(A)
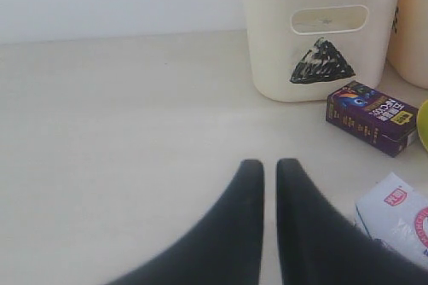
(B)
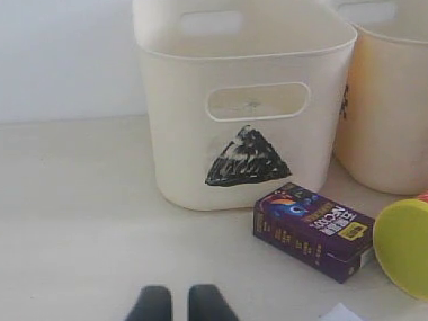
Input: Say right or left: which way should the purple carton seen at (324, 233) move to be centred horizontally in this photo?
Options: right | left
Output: left
